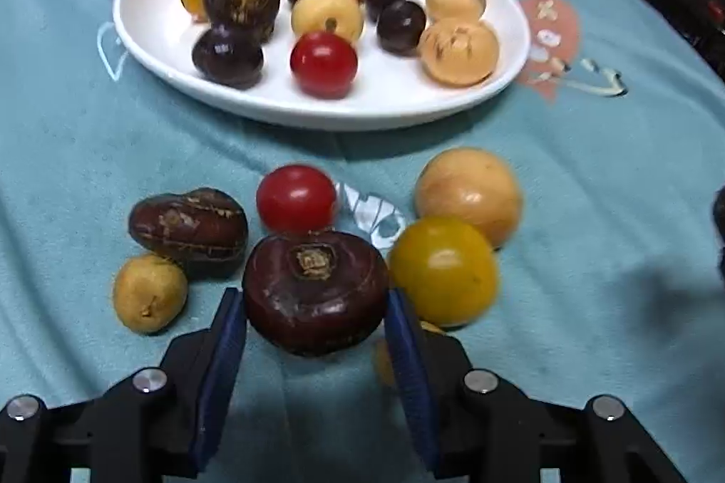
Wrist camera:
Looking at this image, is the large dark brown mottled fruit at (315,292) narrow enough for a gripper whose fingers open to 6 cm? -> yes
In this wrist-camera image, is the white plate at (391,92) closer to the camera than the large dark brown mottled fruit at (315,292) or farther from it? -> farther
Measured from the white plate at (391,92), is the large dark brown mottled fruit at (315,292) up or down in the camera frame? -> down
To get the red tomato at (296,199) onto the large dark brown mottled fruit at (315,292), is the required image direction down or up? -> down
